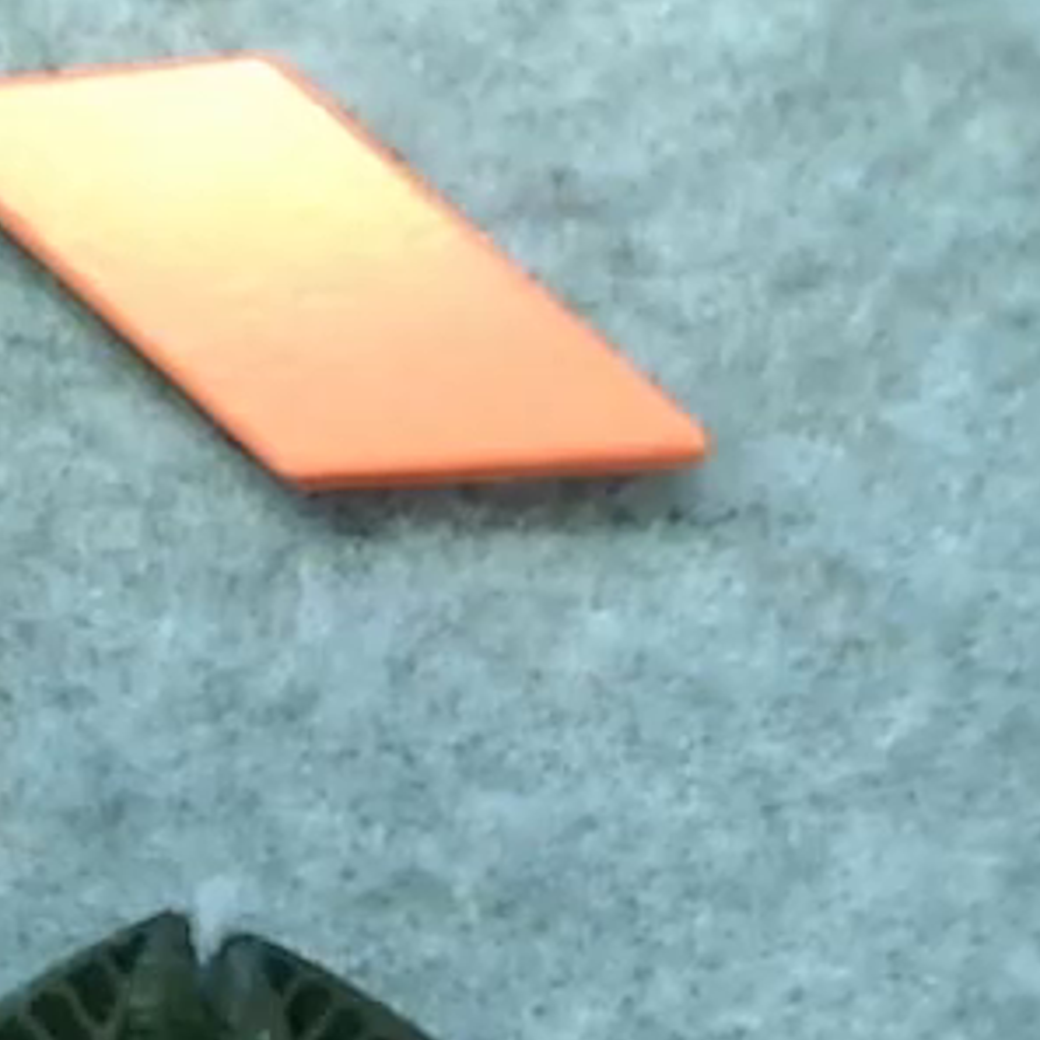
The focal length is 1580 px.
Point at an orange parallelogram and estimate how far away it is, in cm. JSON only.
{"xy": [288, 260], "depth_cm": 13.1}
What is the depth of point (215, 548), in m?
0.141
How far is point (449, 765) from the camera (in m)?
0.139
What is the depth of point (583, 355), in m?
0.128
